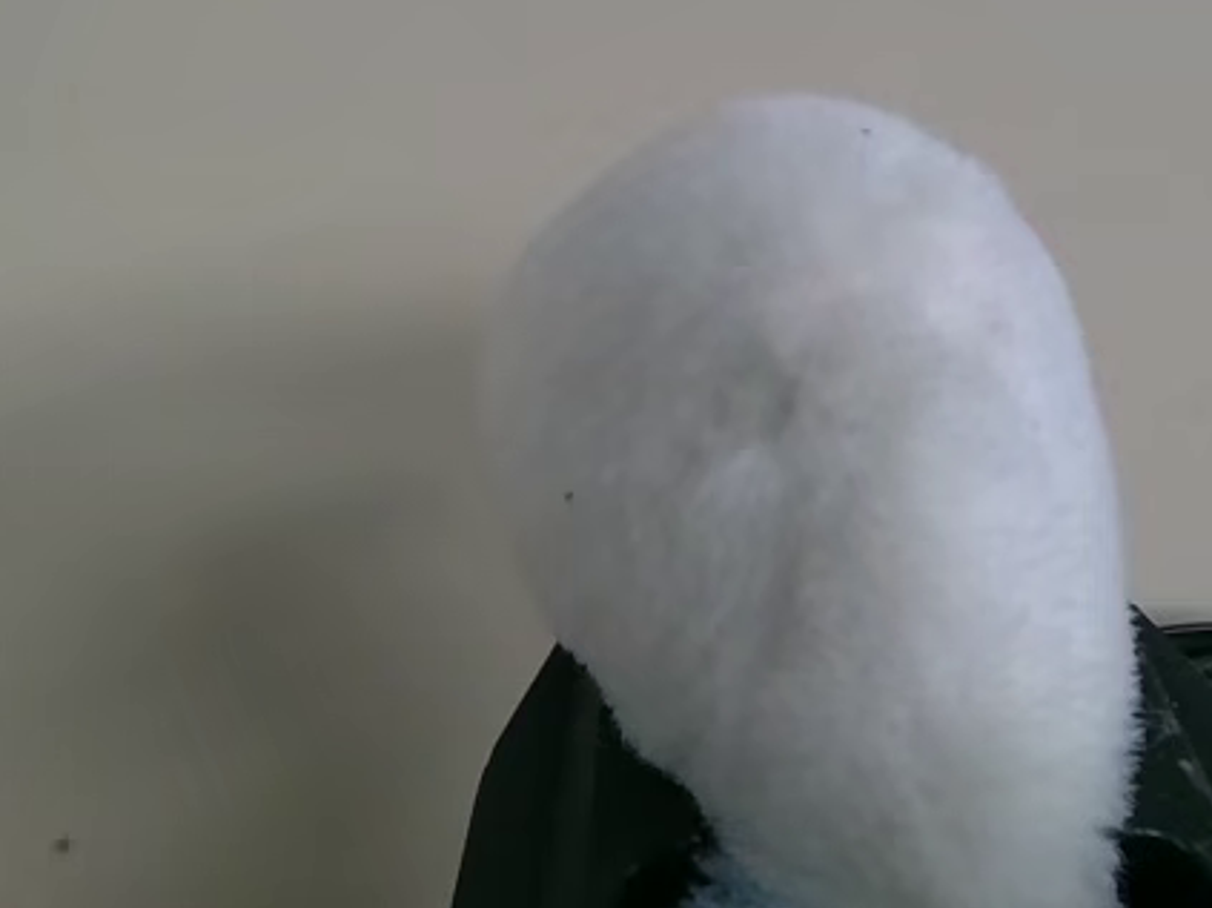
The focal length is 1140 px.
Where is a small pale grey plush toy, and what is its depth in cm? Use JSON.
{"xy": [797, 433], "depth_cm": 6.0}
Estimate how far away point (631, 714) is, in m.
0.066
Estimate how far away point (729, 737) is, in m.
0.061
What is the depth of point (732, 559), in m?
0.061
